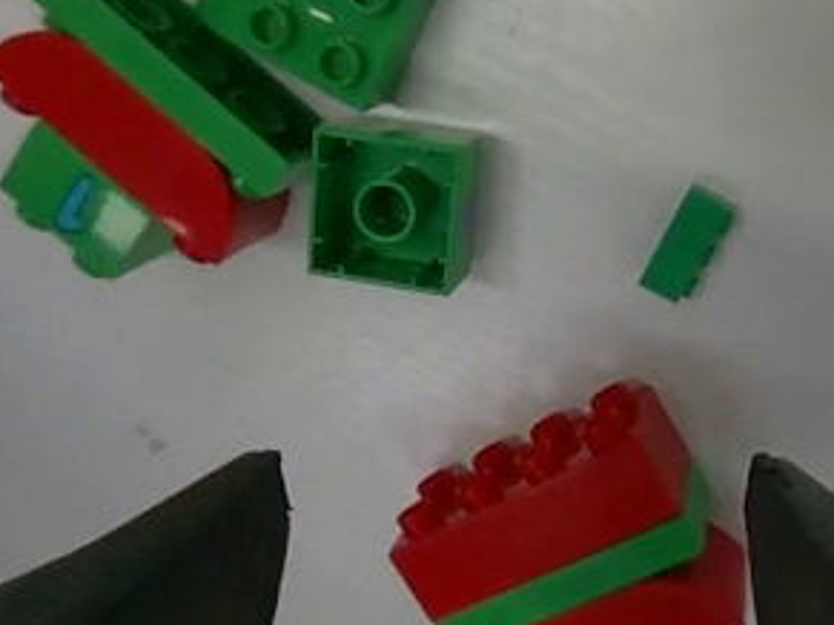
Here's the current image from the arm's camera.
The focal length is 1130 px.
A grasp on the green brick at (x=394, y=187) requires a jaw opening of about 34 millimetres.
